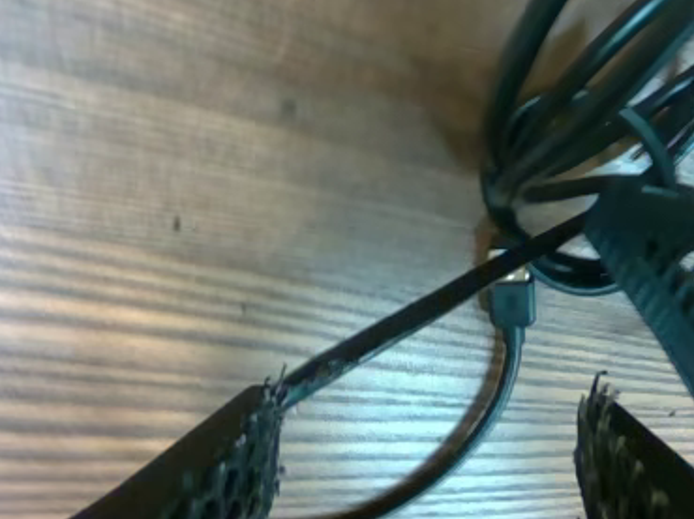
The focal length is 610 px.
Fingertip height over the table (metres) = 0.08
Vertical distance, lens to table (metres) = 0.14
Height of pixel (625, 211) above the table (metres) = 0.04
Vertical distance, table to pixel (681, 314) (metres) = 0.06
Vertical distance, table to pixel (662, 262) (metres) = 0.05
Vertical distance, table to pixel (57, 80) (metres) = 0.00
